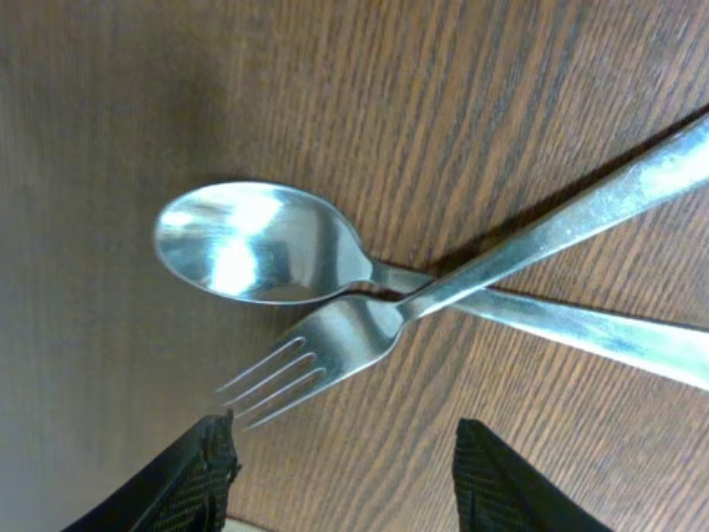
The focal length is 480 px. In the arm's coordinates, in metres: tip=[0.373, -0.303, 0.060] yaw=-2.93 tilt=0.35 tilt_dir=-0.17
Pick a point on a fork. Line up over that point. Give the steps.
Fork: at (344, 337)
Spot straight below the gripper: (408, 310)
Error right in the image: about -0.021 m
Error up in the image: about -0.013 m
Image right, in the arm's axes = (cos(yaw), sin(yaw)) = (cos(-2.93), sin(-2.93)) = (-0.978, -0.210)
Image up, in the arm's axes = (-sin(yaw), cos(yaw)) = (0.210, -0.978)
Move = error right * image right + error up * image up = -0.021 * (-0.978, -0.210) + (-0.013) * (0.210, -0.978) = (0.018, 0.017) m
Target = tip + move = (0.373, -0.303) + (0.018, 0.017) = (0.391, -0.286) m
Length of the move = sqrt(0.018^2 + 0.017^2) = 0.025 m
Lined up to begin with (within 0.02 m)? 0.025 >= 0.02, so no
